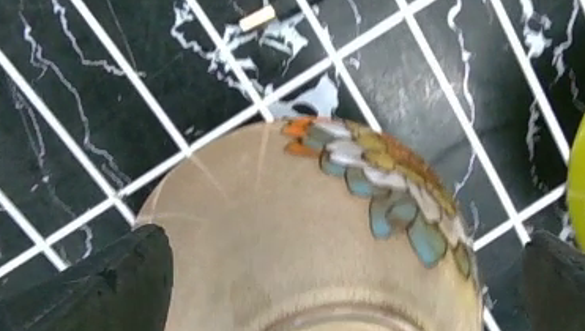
Query: Camera distance of the surface at column 510, row 323? Round it. Answer in a sentence.
Result: The depth is 30 centimetres.
Query: Less than 10 centimetres between the lens and the surface at column 396, row 54?
Result: no
Query: What is the depth value of the surface at column 417, row 111? Round it. Tell me briefly.
Result: Depth: 26 centimetres.
Query: Please determine whether the surface at column 565, row 82 is closer to the camera than the surface at column 533, row 312.
Result: no
Query: From where this photo was taken, how far away is the surface at column 439, row 100? Round it. Tell me briefly.
Result: 26 centimetres.
Query: Depth estimate for the surface at column 19, row 48, please. Round it. Answer in a sentence.
Result: It's roughly 24 centimetres from the lens.
Query: how far is the surface at column 19, row 48 from the surface at column 439, row 100 in real life
Round it. Tell me briefly.
Result: 15 centimetres or so.
